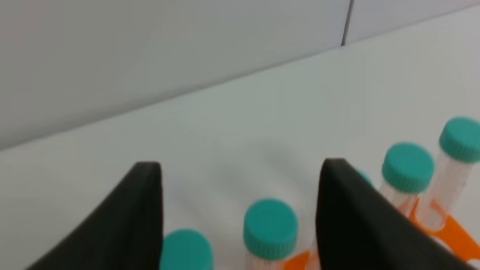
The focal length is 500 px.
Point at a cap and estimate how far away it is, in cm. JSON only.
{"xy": [465, 140], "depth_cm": 24.8}
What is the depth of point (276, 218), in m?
0.202
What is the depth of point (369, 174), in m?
0.383
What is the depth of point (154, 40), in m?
0.401
